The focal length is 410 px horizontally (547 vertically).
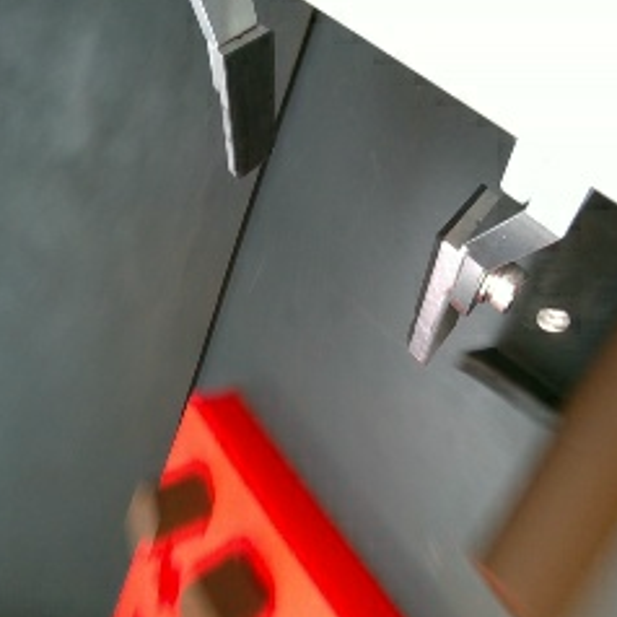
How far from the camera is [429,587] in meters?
0.261

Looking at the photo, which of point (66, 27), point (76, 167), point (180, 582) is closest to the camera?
point (66, 27)

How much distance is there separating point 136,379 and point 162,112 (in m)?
0.180

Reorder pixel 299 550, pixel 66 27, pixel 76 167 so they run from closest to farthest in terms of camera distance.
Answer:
pixel 299 550
pixel 66 27
pixel 76 167

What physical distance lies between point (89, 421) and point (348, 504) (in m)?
0.250

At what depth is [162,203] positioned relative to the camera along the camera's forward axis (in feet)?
1.092

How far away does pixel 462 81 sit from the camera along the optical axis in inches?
2.98

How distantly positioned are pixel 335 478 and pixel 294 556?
0.185ft

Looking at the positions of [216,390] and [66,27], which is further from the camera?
[216,390]

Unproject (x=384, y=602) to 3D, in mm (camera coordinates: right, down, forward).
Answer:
(52, 149, 270)

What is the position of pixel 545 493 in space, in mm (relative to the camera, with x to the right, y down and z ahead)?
(85, 50, 144)

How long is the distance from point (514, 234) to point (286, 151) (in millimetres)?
261

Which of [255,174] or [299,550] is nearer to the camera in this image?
[299,550]

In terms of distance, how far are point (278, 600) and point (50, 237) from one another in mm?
274

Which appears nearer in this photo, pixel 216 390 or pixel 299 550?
pixel 299 550

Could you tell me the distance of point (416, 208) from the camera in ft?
0.890

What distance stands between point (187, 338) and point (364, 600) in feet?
0.721

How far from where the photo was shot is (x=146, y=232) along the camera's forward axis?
337 mm

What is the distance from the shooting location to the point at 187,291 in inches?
14.09

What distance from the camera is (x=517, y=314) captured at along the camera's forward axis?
22.9cm

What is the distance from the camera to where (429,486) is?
26.2 centimetres

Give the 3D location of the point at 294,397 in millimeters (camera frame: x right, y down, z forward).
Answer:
(-11, 54, 324)

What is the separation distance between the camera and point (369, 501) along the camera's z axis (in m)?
0.286
